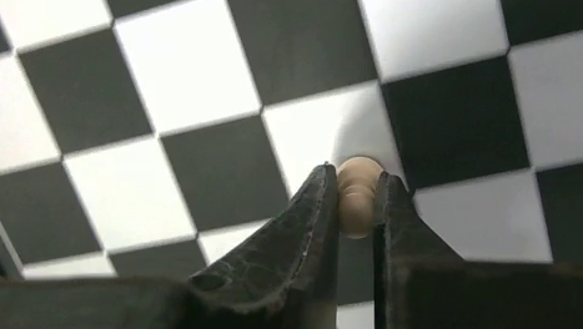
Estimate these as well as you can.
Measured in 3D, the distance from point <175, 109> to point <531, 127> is ten centimetres.
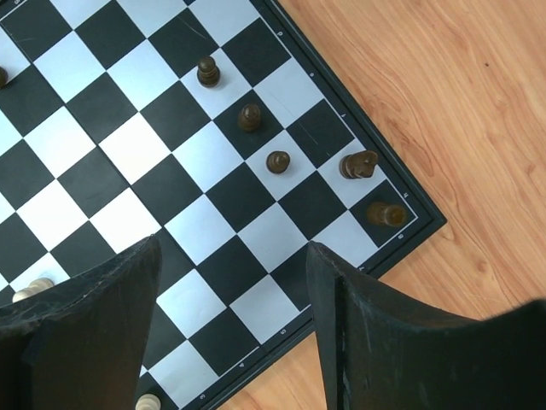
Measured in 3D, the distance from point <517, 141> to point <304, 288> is twenty centimetres.
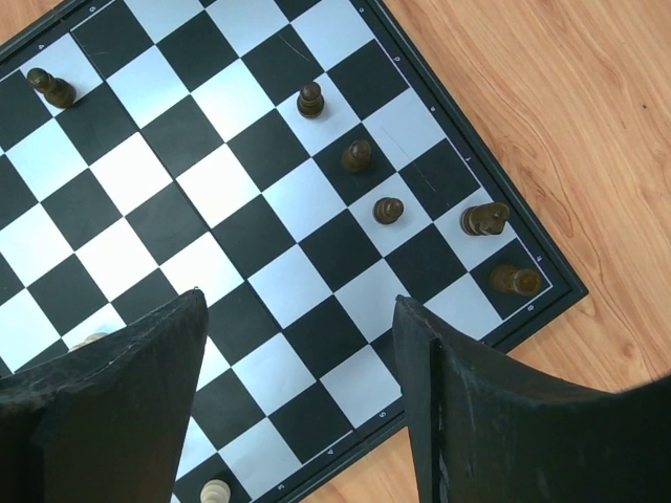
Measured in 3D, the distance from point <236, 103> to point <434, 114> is eleven centimetres.
